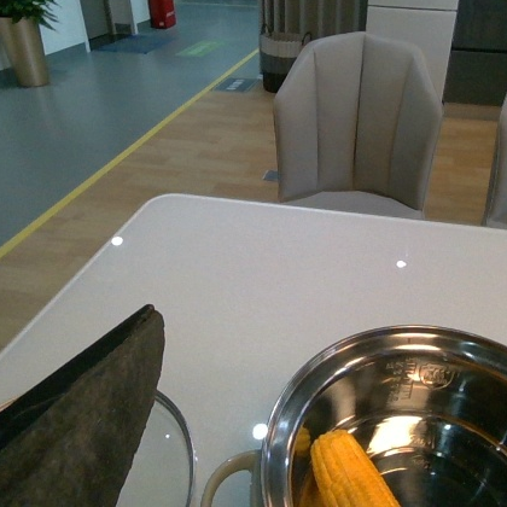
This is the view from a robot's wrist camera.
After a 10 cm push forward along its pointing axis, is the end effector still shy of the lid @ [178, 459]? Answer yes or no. yes
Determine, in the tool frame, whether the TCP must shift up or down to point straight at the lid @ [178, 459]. down
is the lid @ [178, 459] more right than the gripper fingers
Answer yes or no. no
